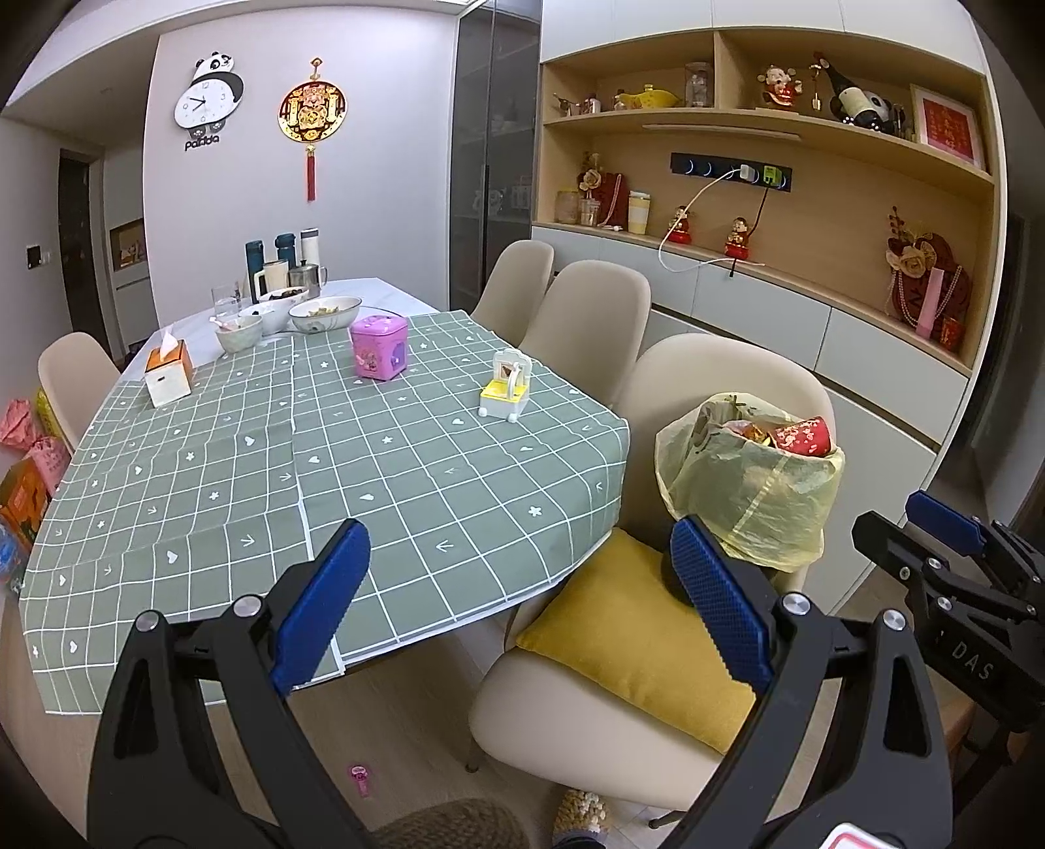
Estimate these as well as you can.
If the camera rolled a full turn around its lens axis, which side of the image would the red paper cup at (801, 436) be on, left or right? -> right
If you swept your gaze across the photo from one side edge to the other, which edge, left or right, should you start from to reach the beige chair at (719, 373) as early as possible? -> right
